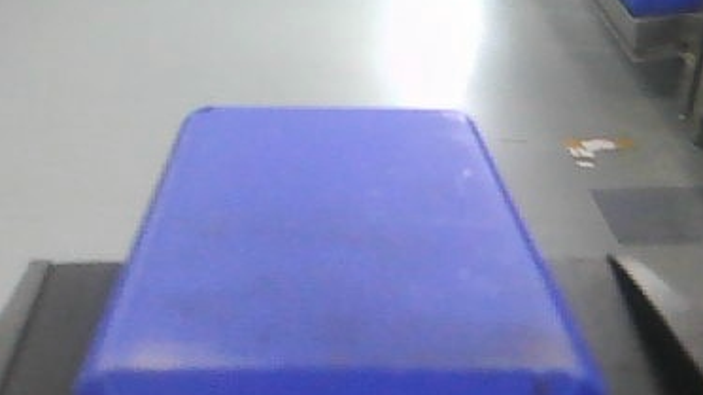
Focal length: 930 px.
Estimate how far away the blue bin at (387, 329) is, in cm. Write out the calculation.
Physical size ≈ 3.9 cm
Edge pixels: (99, 329), (577, 329)
Size in the image = 577 − 99 = 478 px
Distance = focal length × physical size / size in the image = 930 × 3.9 / 478 = 7.6 cm
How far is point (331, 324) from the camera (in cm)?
7.7
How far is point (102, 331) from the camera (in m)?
0.08
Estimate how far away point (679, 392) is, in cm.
8.4
